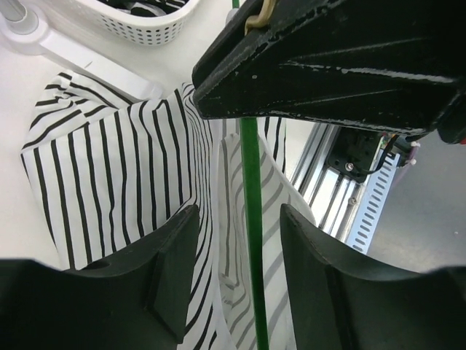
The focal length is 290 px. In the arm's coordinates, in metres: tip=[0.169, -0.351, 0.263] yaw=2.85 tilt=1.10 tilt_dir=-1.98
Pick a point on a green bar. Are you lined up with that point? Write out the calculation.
Green bar: pixel (248, 124)
Spot straight below the gripper: (238, 212)
Gap right in the picture ≈ -0.004 m
Gap up in the picture ≈ 0.032 m
Picture right, in the arm's axes = (cos(yaw), sin(yaw)) = (cos(2.85), sin(2.85)) = (-0.958, 0.287)
Picture up, in the arm's axes = (-sin(yaw), cos(yaw)) = (-0.287, -0.958)
Move = gap right × picture right + gap up × picture up = -0.004 × (-0.958, 0.287) + 0.032 × (-0.287, -0.958) = (-0.005, -0.032) m
Goal = tip + move = (0.169, -0.351) + (-0.005, -0.032) = (0.164, -0.383) m
Length of the move = √((-0.005)² + (-0.032)²) = 0.032 m
Lined up (within 0.02 m)? 0.032 ≥ 0.02, so no
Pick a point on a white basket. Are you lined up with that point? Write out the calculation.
White basket: pixel (143, 30)
Spot straight below the gripper: (238, 212)
Gap right in the picture ≈ -0.083 m
Gap up in the picture ≈ 0.239 m
Picture right, in the arm's axes = (cos(yaw), sin(yaw)) = (cos(2.85), sin(2.85)) = (-0.958, 0.287)
Picture up, in the arm's axes = (-sin(yaw), cos(yaw)) = (-0.287, -0.958)
Move = gap right × picture right + gap up × picture up = -0.083 × (-0.958, 0.287) + 0.239 × (-0.287, -0.958) = (0.011, -0.253) m
Goal = tip + move = (0.169, -0.351) + (0.011, -0.253) = (0.180, -0.604) m
Length of the move = √(0.011² + (-0.253)²) = 0.253 m
Lined up (within 0.02 m)? 0.253 ≥ 0.02, so no
